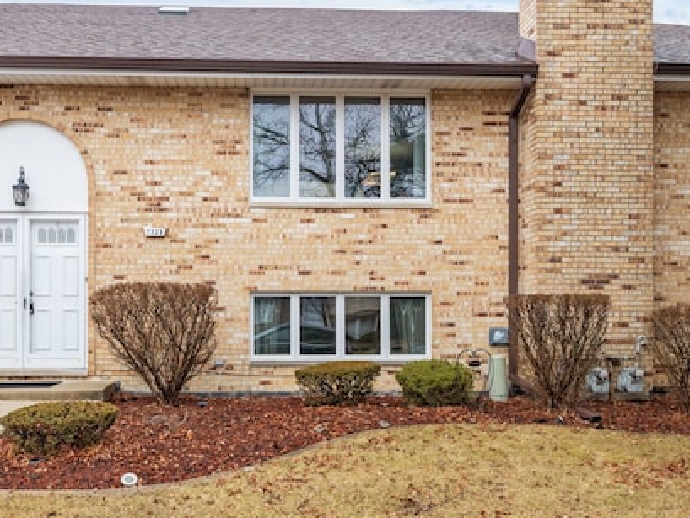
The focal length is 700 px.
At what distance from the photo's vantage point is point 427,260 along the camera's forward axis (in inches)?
382

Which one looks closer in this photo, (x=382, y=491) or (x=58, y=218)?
(x=382, y=491)

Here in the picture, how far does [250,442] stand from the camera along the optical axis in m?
6.74

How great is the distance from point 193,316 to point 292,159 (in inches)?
105

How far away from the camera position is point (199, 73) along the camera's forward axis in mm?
8663

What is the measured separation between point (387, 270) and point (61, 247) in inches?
175

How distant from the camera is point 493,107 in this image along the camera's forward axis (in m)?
9.84

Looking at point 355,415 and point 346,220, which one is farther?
point 346,220

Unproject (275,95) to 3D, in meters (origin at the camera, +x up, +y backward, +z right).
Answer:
(2.25, -9.50, -0.95)

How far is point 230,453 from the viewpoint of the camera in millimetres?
6413

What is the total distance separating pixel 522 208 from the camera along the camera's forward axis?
386 inches

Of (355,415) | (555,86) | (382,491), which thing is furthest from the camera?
(555,86)

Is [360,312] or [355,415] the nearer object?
[355,415]

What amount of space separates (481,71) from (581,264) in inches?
110

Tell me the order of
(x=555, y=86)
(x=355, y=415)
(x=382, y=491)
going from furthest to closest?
1. (x=555, y=86)
2. (x=355, y=415)
3. (x=382, y=491)

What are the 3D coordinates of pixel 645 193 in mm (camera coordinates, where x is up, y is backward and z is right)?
(866, -9525, 3873)

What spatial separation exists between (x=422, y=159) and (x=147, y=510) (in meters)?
6.28

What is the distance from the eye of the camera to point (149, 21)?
37.8ft

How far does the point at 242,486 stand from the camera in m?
5.54

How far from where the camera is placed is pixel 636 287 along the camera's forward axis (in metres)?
9.50

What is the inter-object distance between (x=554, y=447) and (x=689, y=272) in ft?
15.0

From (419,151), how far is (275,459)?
5.12m

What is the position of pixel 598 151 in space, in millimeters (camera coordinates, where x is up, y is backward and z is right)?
(1404, -9384, 3244)
